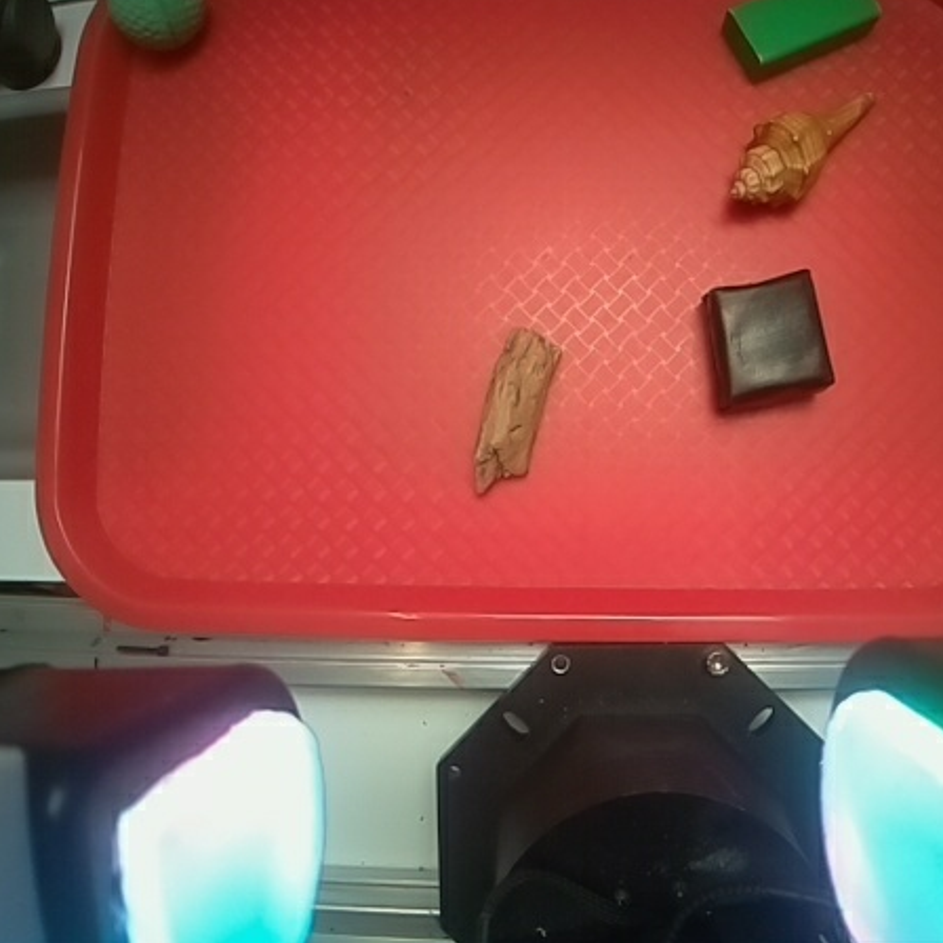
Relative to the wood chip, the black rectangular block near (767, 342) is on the right in the image.
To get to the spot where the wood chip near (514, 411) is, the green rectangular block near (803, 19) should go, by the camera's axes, 114 millimeters to the left, 157 millimeters down and 8 millimeters back.
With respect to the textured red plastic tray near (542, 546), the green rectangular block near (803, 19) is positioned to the right in the frame.
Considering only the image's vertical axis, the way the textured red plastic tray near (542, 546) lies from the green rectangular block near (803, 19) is down.
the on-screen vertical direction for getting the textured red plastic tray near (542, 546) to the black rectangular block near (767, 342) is up
